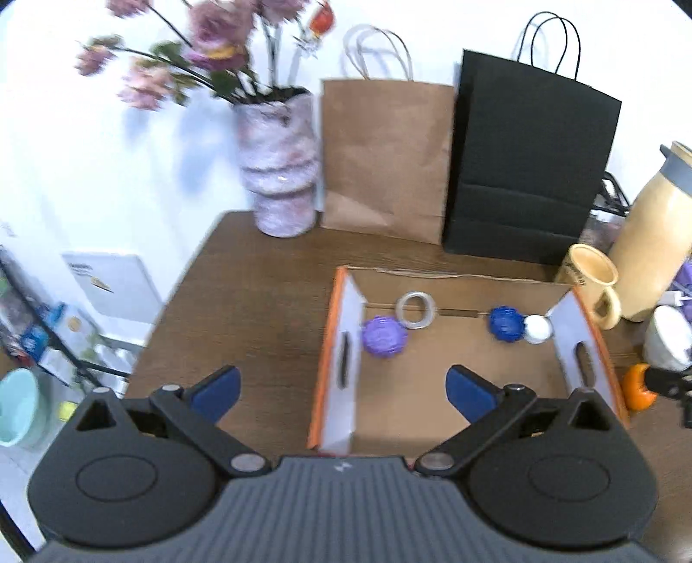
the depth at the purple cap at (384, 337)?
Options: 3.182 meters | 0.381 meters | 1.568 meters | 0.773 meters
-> 0.381 meters
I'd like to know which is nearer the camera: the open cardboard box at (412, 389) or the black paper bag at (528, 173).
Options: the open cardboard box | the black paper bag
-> the open cardboard box
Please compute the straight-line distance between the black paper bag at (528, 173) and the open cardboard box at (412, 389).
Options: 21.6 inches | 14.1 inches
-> 14.1 inches
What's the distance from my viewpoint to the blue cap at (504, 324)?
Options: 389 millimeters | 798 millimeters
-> 389 millimeters
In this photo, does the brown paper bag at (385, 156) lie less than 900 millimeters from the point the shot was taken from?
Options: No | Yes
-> Yes
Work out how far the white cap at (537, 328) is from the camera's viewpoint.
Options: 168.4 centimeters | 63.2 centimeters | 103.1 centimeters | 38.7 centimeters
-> 38.7 centimeters
